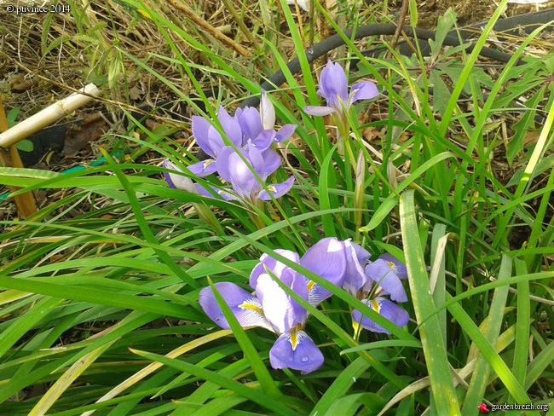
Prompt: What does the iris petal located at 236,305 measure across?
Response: 2.6 cm.

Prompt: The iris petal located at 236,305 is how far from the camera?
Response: 47.1 cm.

